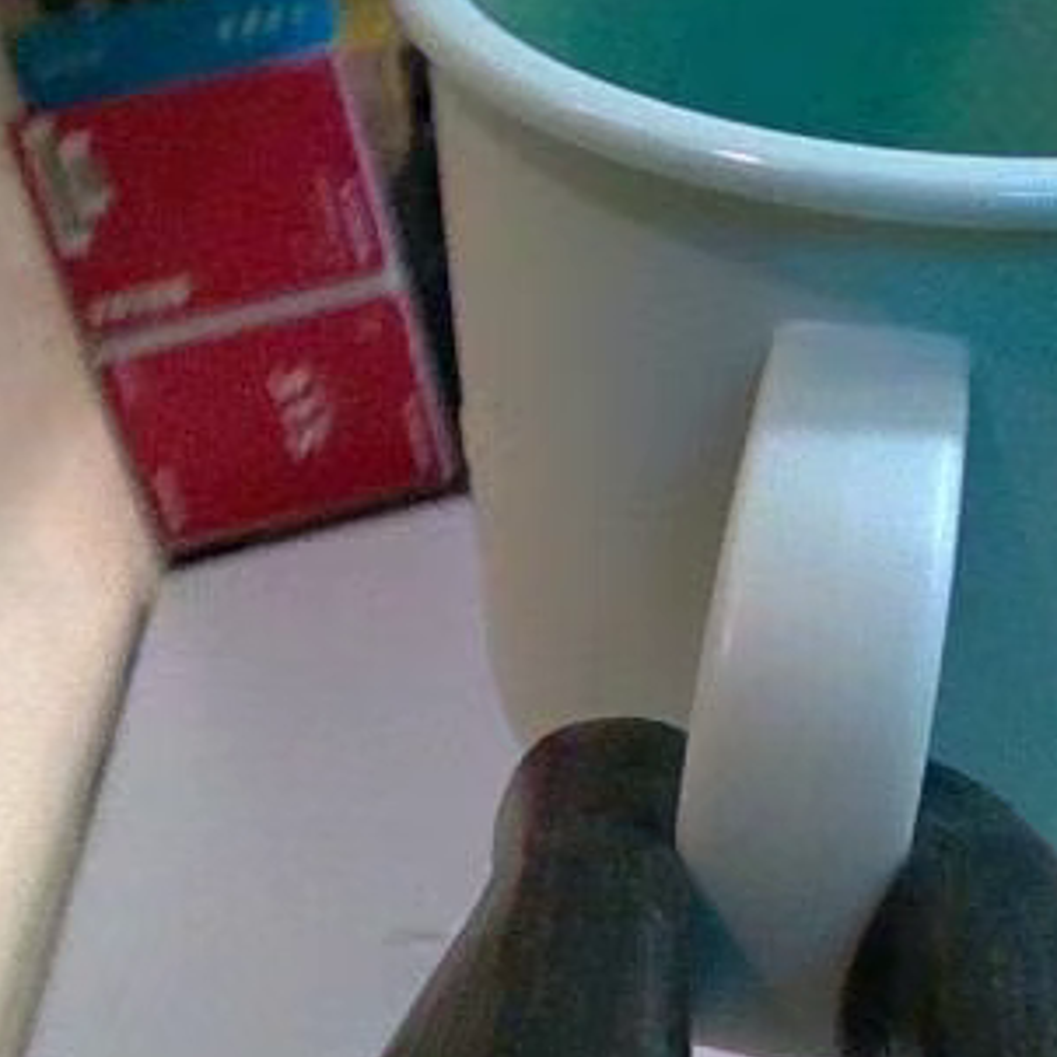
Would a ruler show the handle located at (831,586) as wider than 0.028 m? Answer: No
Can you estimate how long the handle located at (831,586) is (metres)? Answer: 0.04 m
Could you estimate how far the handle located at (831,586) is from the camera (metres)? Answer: 0.08 m
